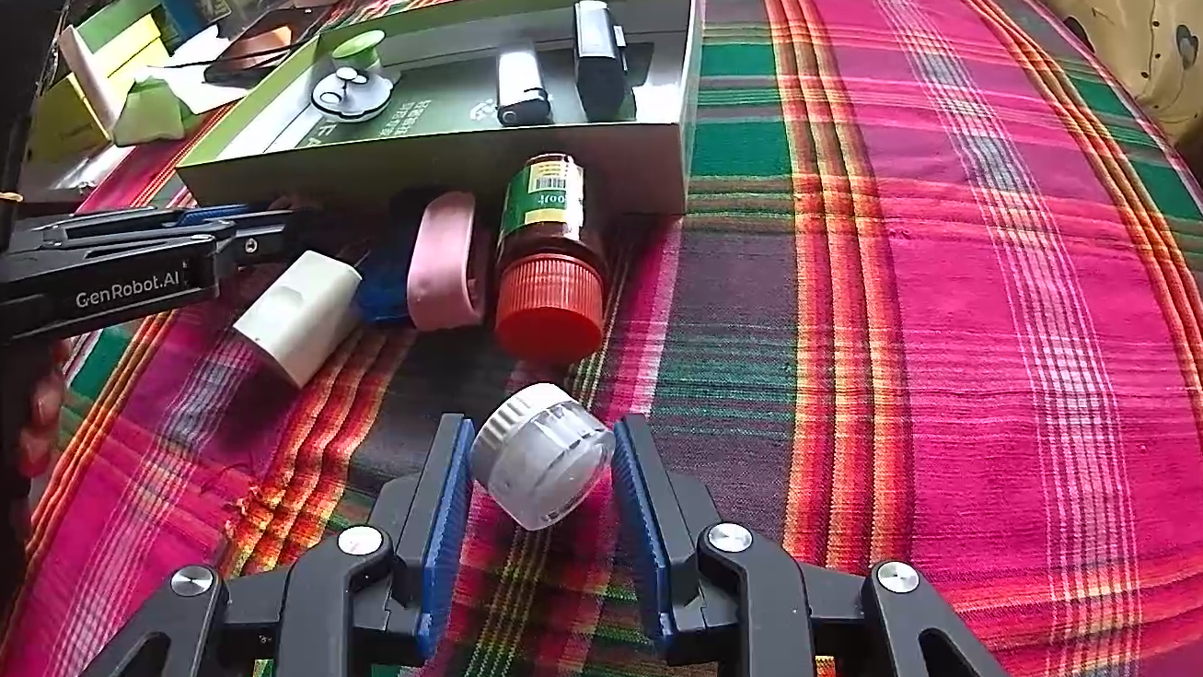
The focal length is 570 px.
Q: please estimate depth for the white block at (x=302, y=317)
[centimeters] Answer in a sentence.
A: The white block at (x=302, y=317) has a depth from the camera of 16.7 centimeters.
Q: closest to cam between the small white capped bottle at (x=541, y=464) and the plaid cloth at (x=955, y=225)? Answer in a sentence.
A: Of the small white capped bottle at (x=541, y=464) and the plaid cloth at (x=955, y=225), nearest the camera position is the small white capped bottle.
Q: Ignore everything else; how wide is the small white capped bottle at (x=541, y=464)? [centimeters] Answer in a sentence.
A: A gripper closing on the small white capped bottle at (x=541, y=464) needs an opening of about 2.5 centimeters.
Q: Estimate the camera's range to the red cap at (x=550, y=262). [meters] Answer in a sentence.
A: The camera is separated from the red cap at (x=550, y=262) by 0.142 meters.
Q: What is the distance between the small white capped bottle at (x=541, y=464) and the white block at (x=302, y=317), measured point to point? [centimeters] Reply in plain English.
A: Straight-line distance, the small white capped bottle at (x=541, y=464) to the white block at (x=302, y=317): 9.9 centimeters.
